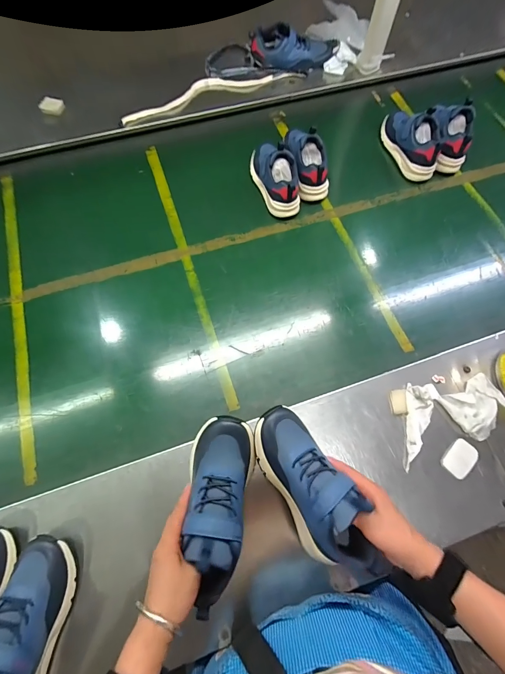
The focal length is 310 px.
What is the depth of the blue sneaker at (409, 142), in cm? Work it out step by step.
Edge pixels: (416, 113), (416, 182)
Actual span parallel to the image plane ≈ 16.4 cm
Apparent span = 182 - 113 = 69 px
Depth = focal length × actual span / apparent span = 310 × 16.4 / 69 = 73.7 cm
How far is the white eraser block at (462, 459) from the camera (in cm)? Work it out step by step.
Edge pixels: (472, 445), (450, 473)
Actual span parallel to the image plane ≈ 5.8 cm
Apparent span = √((472 - 450)² + (473 - 445)²) = 36 px
Depth = focal length × actual span / apparent span = 310 × 5.8 / 36 = 49.9 cm
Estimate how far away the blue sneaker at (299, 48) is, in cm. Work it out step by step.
Edge pixels: (251, 33), (329, 59)
Actual span parallel to the image plane ≈ 21.6 cm
Apparent span = √((329 - 251)² + (59 - 33)²) = 82 px
Depth = focal length × actual span / apparent span = 310 × 21.6 / 82 = 81.7 cm
